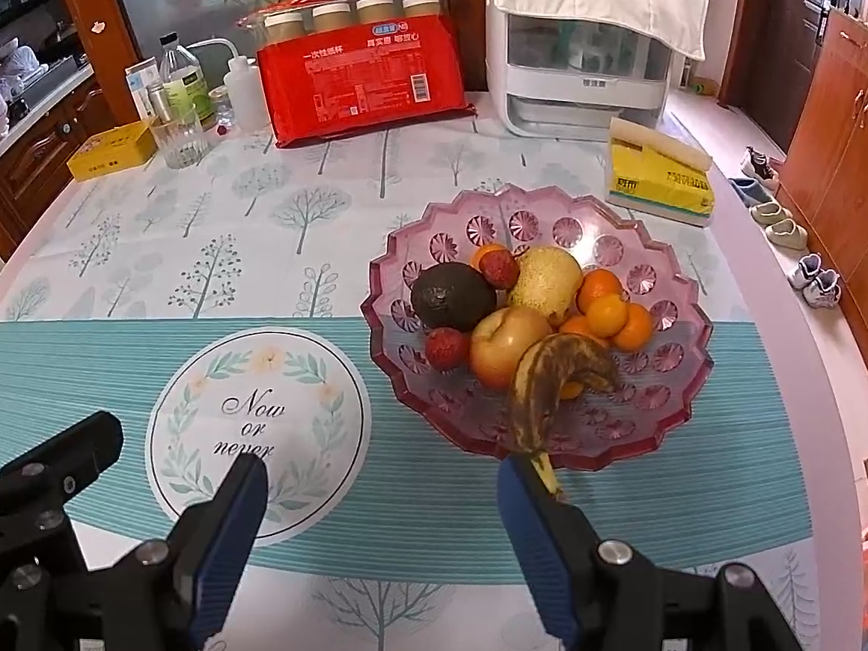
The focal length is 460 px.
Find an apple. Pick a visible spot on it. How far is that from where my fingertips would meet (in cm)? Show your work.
Where the fingertips would meet: pixel (385, 467), depth ≈ 12.9 cm
Apple: pixel (503, 335), depth ≈ 31.2 cm
Ahead = object depth − fingertip depth = 31.2 − 12.9 = 18.3 cm
Right of the fingertips ≈ 8.4 cm
Down from the fingertips ≈ -4.0 cm
Total distance = √(ahead² + right² + down²) = √(18.3² + 8.4² + (-4.0)²) = 20.5 cm
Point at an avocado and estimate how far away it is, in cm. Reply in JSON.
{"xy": [451, 298], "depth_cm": 33.6}
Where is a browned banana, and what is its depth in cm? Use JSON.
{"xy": [544, 396], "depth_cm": 25.0}
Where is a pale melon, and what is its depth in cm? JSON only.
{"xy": [544, 274], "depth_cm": 34.1}
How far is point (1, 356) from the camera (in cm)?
45.9
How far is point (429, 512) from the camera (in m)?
0.31
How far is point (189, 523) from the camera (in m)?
0.09
